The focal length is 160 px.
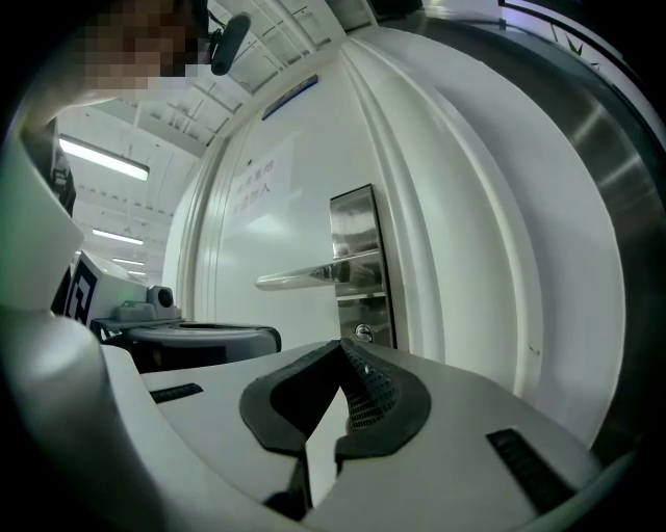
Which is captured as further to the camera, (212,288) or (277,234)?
(212,288)

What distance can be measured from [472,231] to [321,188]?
235 millimetres

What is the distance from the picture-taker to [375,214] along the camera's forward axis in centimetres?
19.8

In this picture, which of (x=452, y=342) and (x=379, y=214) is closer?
(x=452, y=342)

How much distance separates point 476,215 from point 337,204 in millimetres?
180

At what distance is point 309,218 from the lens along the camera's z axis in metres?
0.262

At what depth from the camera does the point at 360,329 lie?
6.95 inches

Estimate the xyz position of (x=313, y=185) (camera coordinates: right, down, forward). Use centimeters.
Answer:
(-4.0, -14.6, 27.2)

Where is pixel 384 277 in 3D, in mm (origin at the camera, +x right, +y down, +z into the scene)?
(57, 16, 178)

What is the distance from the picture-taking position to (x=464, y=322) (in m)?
0.104

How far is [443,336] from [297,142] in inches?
18.30

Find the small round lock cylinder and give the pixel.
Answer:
[361, 331]

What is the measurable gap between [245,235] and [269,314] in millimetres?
212

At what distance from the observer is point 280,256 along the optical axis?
28.2 cm

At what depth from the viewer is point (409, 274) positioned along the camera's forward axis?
143mm

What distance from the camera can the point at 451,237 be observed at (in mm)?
121

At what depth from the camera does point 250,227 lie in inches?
13.88

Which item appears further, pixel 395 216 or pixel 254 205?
pixel 254 205
